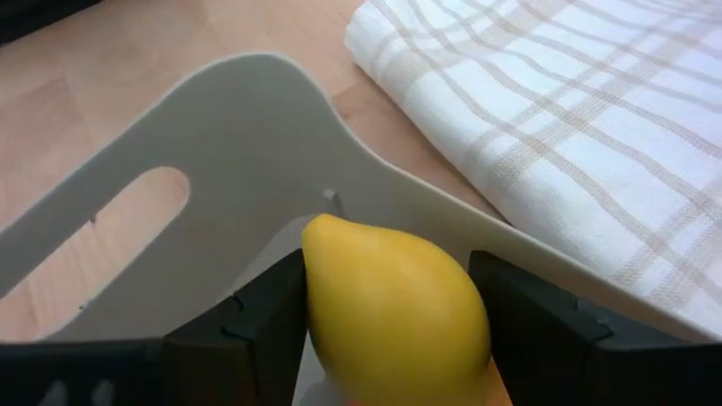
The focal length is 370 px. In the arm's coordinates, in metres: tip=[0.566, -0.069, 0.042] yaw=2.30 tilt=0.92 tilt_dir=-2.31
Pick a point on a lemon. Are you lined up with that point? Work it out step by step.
Lemon: pixel (394, 310)
Where the gripper would land if it went straight down: (397, 270)
Error right in the picture ≈ 0.000 m
Error up in the picture ≈ -0.020 m
Picture right, in the arm's axes = (cos(yaw), sin(yaw)) = (cos(2.30), sin(2.30)) = (-0.666, 0.746)
Picture up, in the arm's axes = (-sin(yaw), cos(yaw)) = (-0.746, -0.666)
Move = error right × picture right + error up × picture up = 0.000 × (-0.666, 0.746) + (-0.020) × (-0.746, -0.666) = (0.015, 0.013) m
Goal = tip + move = (0.566, -0.069) + (0.015, 0.013) = (0.581, -0.056) m
Distance to move = √(0.015² + 0.013²) = 0.01985 m
Lined up (within 0.02 m)? 0.01985 < 0.02, so yes
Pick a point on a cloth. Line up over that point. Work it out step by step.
Cloth: pixel (565, 124)
Where the gripper would land if it went straight down: (397, 270)
Error right in the picture ≈ 0.067 m
Error up in the picture ≈ 0.060 m
Picture right, in the arm's axes = (cos(yaw), sin(yaw)) = (cos(2.30), sin(2.30)) = (-0.666, 0.746)
Picture up, in the arm's axes = (-sin(yaw), cos(yaw)) = (-0.746, -0.666)
Move = error right × picture right + error up × picture up = 0.067 × (-0.666, 0.746) + 0.060 × (-0.746, -0.666) = (-0.089, 0.010) m
Goal = tip + move = (0.566, -0.069) + (-0.089, 0.010) = (0.477, -0.059) m
Distance to move = √((-0.089)² + 0.010²) = 0.090 m
Lined up before moving (within 0.02 m)? 0.090 ≥ 0.02, so no
